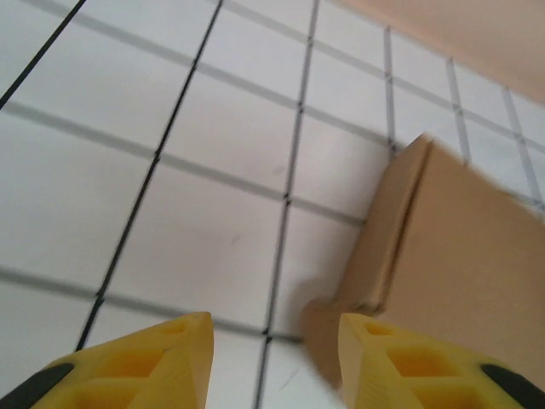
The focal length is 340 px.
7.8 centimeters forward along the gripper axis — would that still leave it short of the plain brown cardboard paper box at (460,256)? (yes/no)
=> yes
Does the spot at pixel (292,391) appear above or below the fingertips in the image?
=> below
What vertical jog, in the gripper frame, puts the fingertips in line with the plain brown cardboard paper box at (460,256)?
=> down 5.7 centimeters
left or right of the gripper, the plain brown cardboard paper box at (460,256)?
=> right
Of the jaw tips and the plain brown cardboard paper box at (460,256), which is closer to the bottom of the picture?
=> the jaw tips
